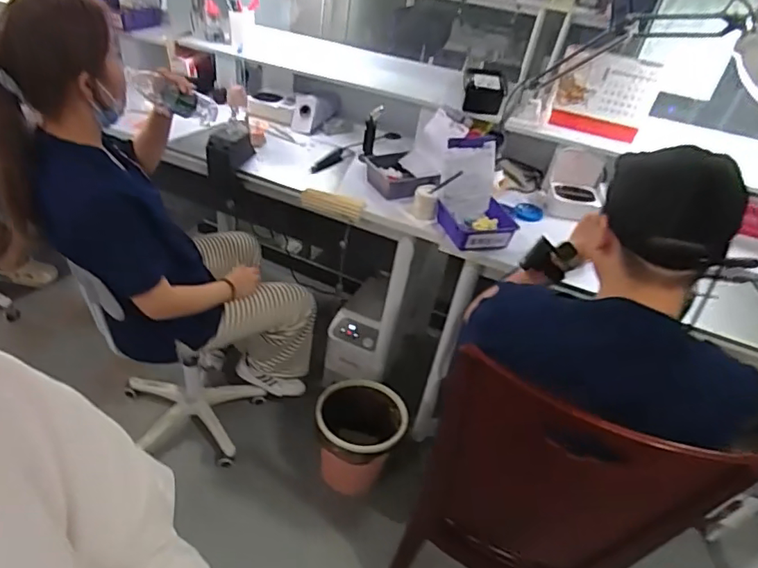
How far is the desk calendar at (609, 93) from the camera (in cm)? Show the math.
Endpoints: (555, 84), (651, 108)
Real size ≈ 27.0 cm
Size in pixels = √((651 - 555)² + (108 - 84)²) = 99 px
Focal length ≈ 530 px
Depth = focal length × real size / size in pixels = 530 × 27.0 / 99 = 144.5 cm
